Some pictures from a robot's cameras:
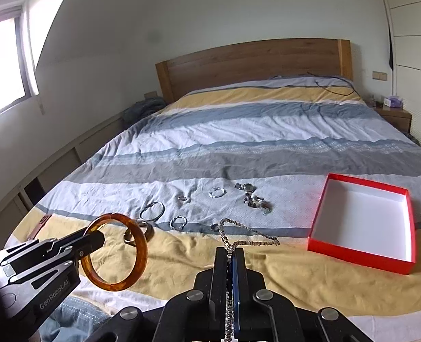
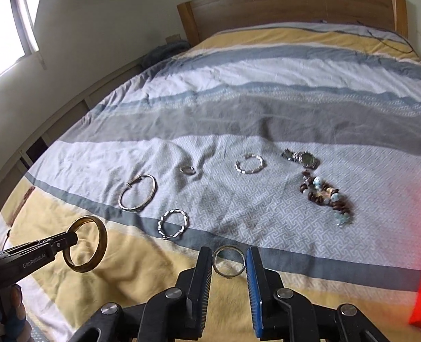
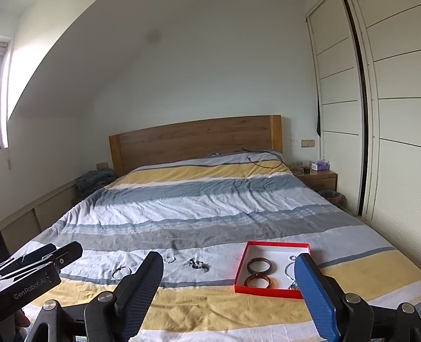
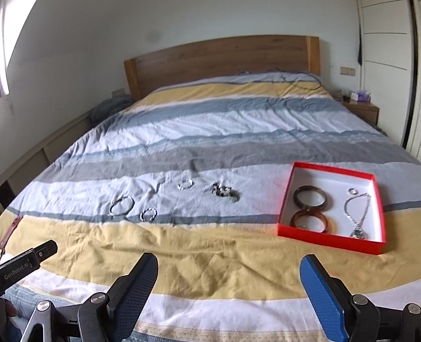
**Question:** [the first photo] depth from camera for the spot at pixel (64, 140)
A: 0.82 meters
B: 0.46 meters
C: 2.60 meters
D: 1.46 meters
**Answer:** D

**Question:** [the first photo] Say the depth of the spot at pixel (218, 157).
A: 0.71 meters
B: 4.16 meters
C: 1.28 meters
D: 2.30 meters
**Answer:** A

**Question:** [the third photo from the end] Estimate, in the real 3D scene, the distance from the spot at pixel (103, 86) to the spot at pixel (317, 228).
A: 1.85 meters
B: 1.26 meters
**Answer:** A

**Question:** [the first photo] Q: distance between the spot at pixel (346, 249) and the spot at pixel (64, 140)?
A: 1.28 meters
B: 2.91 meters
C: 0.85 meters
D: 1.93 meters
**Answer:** D

